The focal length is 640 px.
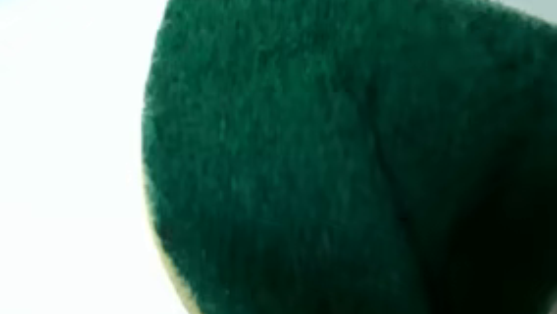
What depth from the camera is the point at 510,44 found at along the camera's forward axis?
0.076m

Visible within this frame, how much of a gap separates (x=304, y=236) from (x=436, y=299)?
0.019 m

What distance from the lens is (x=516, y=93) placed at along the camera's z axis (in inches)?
2.99

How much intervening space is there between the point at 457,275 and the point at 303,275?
0.020m

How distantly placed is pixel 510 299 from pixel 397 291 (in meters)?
0.015

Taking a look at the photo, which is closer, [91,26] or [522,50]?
[522,50]

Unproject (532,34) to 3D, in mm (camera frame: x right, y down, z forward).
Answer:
(31, -15, 75)

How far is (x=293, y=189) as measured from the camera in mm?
84

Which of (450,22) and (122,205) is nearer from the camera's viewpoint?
(450,22)

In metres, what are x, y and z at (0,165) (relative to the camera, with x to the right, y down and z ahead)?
(-0.040, 0.002, 0.104)

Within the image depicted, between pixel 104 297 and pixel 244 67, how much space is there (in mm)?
45

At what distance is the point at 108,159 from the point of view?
10.7cm

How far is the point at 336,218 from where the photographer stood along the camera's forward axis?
82 millimetres

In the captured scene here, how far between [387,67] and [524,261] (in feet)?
0.101

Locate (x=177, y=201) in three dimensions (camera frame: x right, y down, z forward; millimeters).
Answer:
(-13, 6, 89)

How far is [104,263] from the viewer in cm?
10.6

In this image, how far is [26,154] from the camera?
0.105 m

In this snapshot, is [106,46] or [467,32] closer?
[467,32]

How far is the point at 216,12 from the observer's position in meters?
0.088

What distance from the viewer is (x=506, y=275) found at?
79 millimetres
